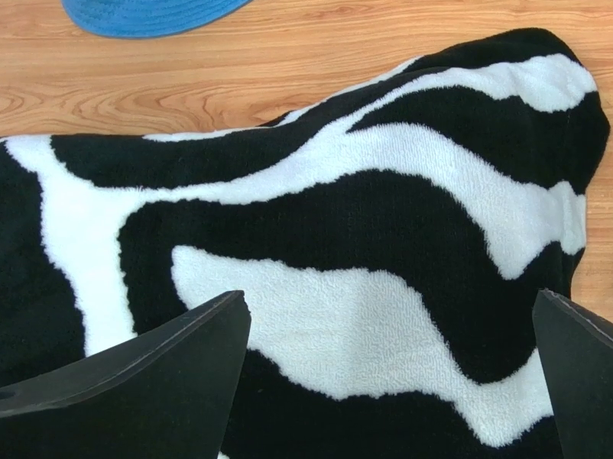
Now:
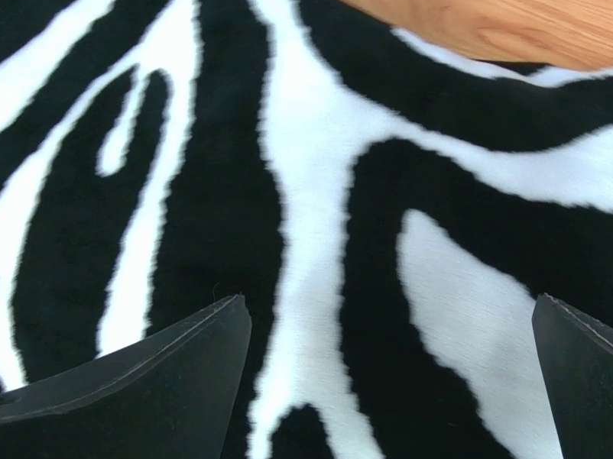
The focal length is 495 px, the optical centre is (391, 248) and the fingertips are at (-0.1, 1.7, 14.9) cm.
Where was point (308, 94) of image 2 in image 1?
[73, 203]
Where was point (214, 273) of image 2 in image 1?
[30, 363]
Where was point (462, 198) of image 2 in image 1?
[213, 222]
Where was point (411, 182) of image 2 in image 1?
[168, 229]
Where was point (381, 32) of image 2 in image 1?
[130, 142]
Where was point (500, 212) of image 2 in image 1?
[245, 218]
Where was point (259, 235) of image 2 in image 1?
[60, 318]
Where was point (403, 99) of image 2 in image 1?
[148, 176]
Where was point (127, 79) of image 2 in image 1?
out of view
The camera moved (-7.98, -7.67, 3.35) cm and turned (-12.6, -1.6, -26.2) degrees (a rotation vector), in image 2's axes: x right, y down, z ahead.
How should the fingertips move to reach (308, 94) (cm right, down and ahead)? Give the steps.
Match in image 1: (73, 203)
Lens distortion: small
With the camera's turn undone = (73, 203) rotated by (12.6, 1.6, 26.2) degrees = (149, -50)
Parallax in x = 149 - 308 = -159 px
Pixels from centre = 149 - 391 = -242 px
Depth = (focal length × move right - pixels from centre × move ahead) / parallax = (495 × (-7.98) - (-242) × 3.35) / (-159) = (-3950.1 - (-810.7)) / (-159) = -3139.4 / (-159) = 19.7 cm
Right of the camera = (x - centre x) × depth / focal length = (308 - 391) × 19.7 / 495 = -3.3 cm
Down from the camera = (y - centre y) × depth / focal length = (94 - 248) × 19.7 / 495 = -6.1 cm
From the fingertips = (right, down, depth) - fingertips = (-3.3, -6.1, 19.7) - (-0.1, 1.7, 14.9) = (-3.2, -7.8, 4.8) cm
Would closing now pinch that exact spot? no
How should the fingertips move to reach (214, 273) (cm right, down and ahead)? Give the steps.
Match in image 1: (30, 363)
Lens distortion: small
With the camera's turn undone = (30, 363) rotated by (12.6, 1.6, 26.2) degrees = (58, 90)
Parallax in y = 90 - 273 = -183 px
Pixels from centre = 90 - 248 = -158 px
Depth = (focal length × move down - pixels from centre × move ahead) / parallax = (495 × (-7.67) - (-158) × 3.35) / (-183) = (-3796.65 - (-529.3)) / (-183) = -3267.35 / (-183) = 17.9 cm
Right of the camera = (x - centre x) × depth / focal length = (214 - 391) × 17.9 / 495 = -6.4 cm
Down from the camera = (y - centre y) × depth / focal length = (273 - 248) × 17.9 / 495 = 0.9 cm
From the fingertips = (right, down, depth) - fingertips = (-6.4, 0.9, 17.9) - (-0.1, 1.7, 14.9) = (-6.3, -0.8, 3.0) cm
Would closing now pinch that exact spot? no
